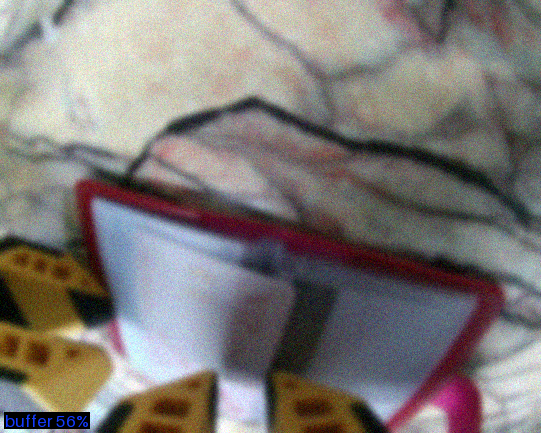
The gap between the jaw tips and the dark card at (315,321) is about one inch.
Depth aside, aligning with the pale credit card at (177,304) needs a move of one inch to the left and one inch up.
